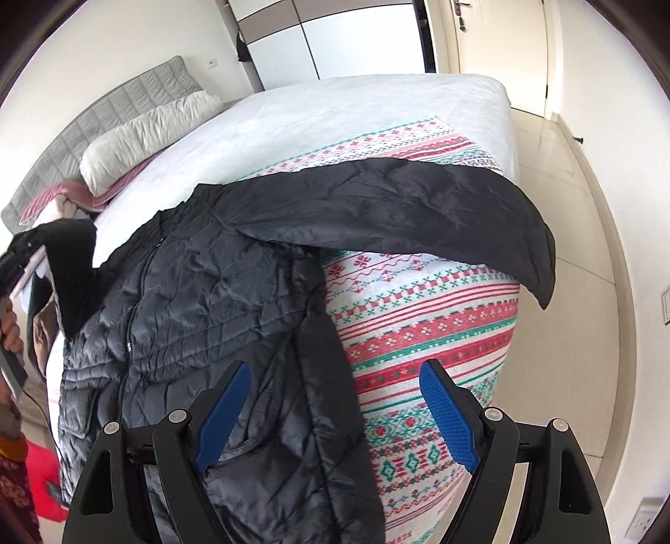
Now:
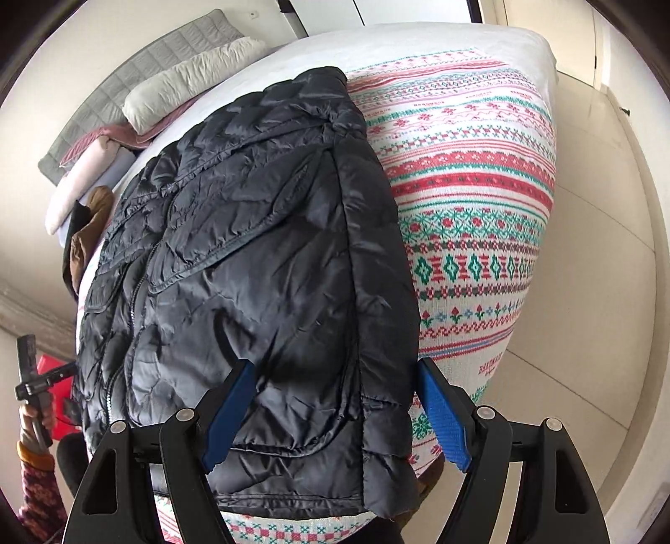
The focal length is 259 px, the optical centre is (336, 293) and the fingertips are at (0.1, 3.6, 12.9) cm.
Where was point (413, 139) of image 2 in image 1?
[376, 296]
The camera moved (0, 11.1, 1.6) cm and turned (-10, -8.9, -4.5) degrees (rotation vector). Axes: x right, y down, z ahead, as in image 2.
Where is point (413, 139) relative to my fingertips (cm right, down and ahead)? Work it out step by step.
In image 1: (376, 296)
Lens distortion: too large to triangulate
Estimated depth ~ 20.4 cm
Right of the camera ~ 7.2 cm
Down from the camera ~ -14.5 cm
Offset = (right, down, depth) - fingertips = (7.2, -14.5, 20.4) - (0.1, 3.6, 12.9) = (7.1, -18.1, 7.5) cm
Is that point where the fingertips would close? no
